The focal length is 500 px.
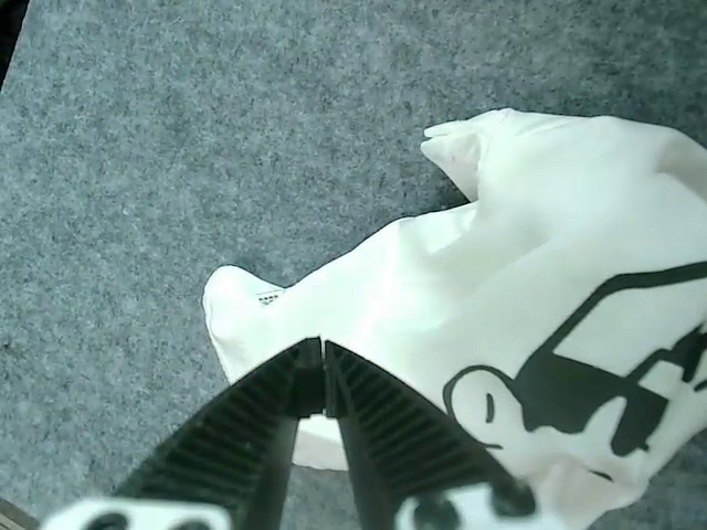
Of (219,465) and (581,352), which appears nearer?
(219,465)

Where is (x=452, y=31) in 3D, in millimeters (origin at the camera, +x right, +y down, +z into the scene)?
(42, -98, 209)

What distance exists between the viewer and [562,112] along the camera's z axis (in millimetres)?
202

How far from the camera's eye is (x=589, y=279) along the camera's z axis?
129 millimetres

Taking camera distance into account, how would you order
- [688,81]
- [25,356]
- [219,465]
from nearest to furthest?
[219,465] → [688,81] → [25,356]

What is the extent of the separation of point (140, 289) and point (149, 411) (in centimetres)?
6.3

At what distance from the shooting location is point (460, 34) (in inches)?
8.22

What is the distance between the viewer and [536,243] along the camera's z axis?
139 mm

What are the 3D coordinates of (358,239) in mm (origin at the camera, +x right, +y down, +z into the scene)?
(3, -12, 226)

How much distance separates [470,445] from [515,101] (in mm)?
160

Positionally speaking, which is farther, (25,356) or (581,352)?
(25,356)

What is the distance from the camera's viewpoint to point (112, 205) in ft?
0.827

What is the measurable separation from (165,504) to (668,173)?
5.70 inches

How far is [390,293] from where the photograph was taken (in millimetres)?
175

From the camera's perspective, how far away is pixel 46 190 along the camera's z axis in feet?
0.852

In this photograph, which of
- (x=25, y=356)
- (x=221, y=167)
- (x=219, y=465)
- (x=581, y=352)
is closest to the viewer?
(x=219, y=465)

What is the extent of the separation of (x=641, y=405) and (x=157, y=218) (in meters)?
0.216

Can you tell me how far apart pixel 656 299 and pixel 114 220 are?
0.774 feet

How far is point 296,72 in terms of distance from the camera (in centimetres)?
22.5

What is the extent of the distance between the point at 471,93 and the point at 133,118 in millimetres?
161

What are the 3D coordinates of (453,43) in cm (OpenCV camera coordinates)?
(4.3, -9.3, 21.0)

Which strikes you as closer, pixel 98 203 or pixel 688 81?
pixel 688 81

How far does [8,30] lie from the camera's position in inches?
10.22
